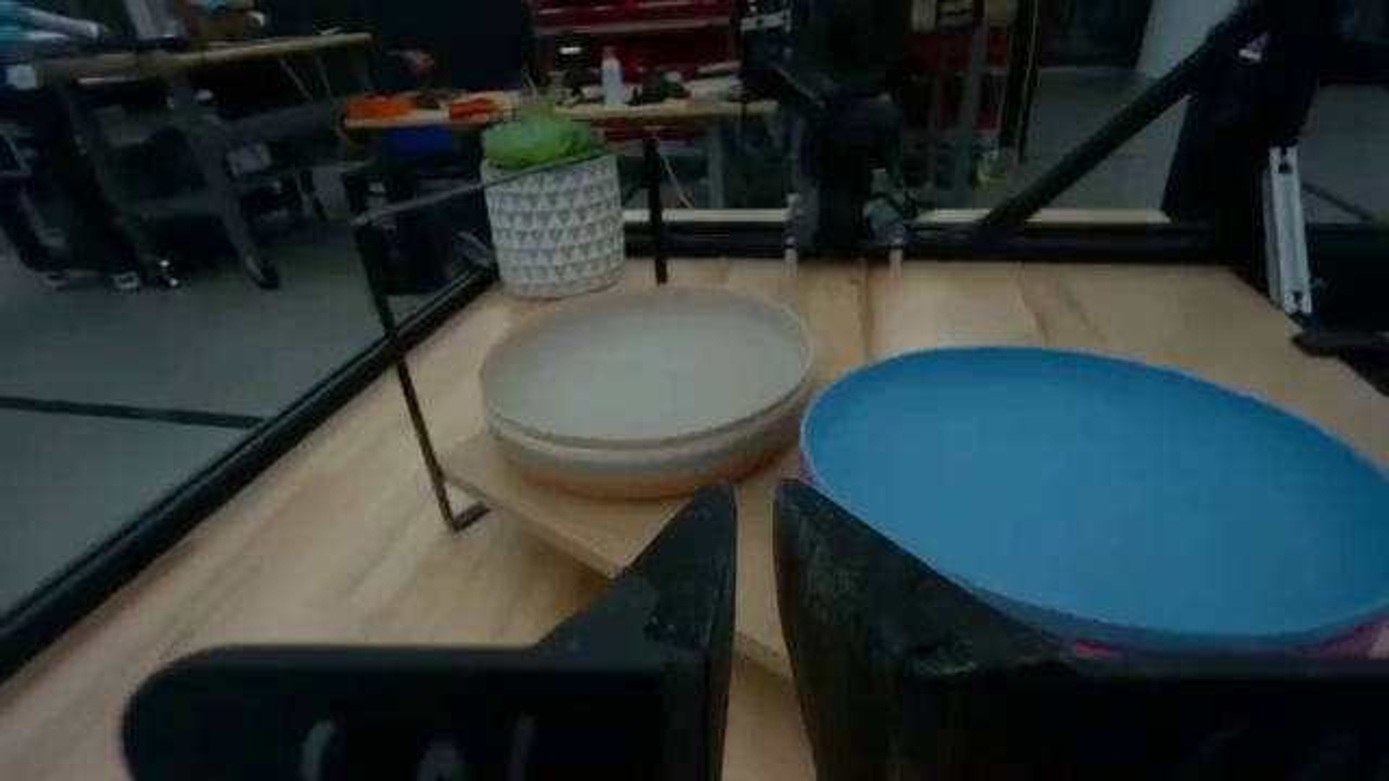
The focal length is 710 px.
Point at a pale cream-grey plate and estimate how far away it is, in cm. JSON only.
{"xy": [645, 372], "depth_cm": 44.0}
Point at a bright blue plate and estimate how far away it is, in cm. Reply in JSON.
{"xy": [1086, 489], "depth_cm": 29.8}
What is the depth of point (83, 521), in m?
2.016
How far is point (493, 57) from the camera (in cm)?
366.1
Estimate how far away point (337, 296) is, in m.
3.470
